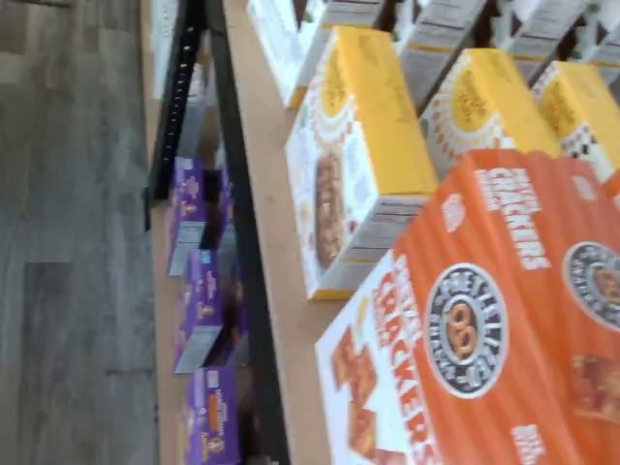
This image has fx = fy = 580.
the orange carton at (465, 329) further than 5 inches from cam yes
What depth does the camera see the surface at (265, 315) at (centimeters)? around 44.7 centimeters
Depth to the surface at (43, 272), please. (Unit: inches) around 45.0 inches
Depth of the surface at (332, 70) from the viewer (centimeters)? around 41.4 centimeters
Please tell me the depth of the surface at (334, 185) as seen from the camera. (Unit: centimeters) around 40.0 centimeters
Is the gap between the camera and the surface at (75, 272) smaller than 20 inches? no
